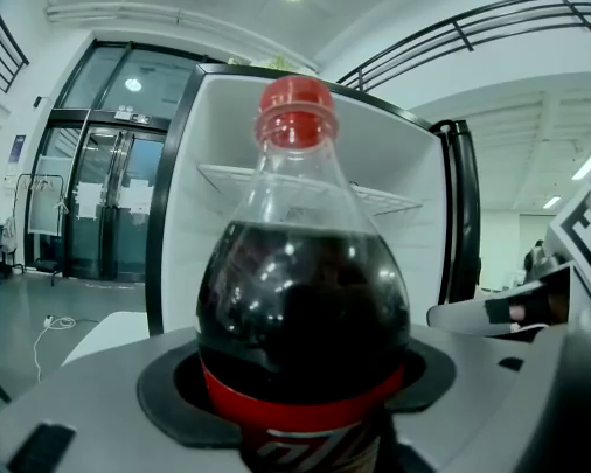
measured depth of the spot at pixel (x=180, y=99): 17 cm.
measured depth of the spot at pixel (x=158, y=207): 16 cm.
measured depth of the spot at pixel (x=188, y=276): 22 cm.
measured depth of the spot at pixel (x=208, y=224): 28 cm.
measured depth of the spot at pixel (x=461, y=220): 21 cm.
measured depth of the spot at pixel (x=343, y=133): 27 cm.
